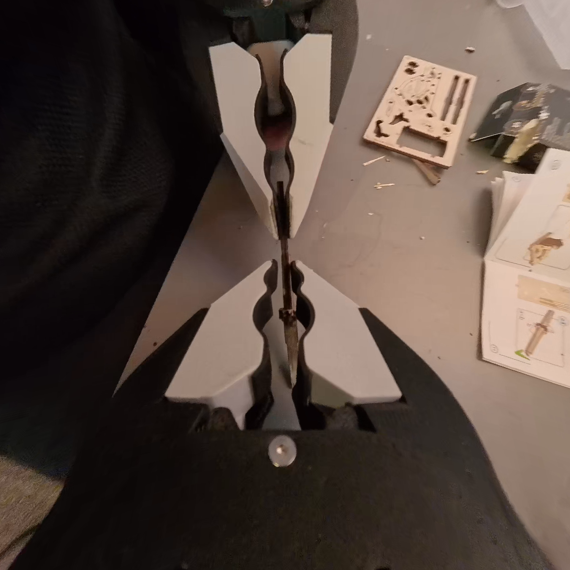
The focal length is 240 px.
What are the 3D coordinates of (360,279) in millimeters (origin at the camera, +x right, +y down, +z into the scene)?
(64, -5, 200)

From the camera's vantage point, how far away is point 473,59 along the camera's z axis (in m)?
0.309

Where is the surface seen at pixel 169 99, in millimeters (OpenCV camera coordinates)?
(-99, -158, 204)

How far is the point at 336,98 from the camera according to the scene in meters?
0.126

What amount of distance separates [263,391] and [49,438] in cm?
20.8

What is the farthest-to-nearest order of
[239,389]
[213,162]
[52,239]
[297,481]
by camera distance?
[213,162], [52,239], [239,389], [297,481]

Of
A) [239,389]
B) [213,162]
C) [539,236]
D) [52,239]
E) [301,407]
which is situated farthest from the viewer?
[213,162]

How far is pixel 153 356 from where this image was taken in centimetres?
7.4

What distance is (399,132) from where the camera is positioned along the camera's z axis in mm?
251

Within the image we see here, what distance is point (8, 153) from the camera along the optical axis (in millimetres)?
107

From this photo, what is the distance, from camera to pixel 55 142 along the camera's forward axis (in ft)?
0.397

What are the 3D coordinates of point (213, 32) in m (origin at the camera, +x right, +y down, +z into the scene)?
(-0.036, -0.129, 0.122)

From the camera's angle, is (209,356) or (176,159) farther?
(176,159)

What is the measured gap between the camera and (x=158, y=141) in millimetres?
184

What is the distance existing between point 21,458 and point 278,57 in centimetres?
33.9

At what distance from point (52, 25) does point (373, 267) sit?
9.44 inches

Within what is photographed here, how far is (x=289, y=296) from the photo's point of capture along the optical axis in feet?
0.482

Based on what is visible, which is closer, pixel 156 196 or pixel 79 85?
pixel 79 85

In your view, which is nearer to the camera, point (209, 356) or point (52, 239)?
point (209, 356)

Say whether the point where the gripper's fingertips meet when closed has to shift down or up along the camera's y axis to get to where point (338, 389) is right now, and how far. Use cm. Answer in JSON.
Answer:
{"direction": "down", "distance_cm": 4.4}

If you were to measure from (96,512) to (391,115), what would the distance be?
1.137 ft

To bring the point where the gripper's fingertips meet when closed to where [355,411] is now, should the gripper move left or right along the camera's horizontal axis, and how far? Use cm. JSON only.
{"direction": "right", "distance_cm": 1.8}

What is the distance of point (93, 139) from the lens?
0.137 metres

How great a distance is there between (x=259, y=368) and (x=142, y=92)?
215 millimetres

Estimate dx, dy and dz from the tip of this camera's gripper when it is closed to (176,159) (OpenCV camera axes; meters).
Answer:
(-0.096, -0.095, 0.058)

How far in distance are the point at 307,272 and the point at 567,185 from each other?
0.724 ft

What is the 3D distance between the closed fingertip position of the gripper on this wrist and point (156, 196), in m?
0.114
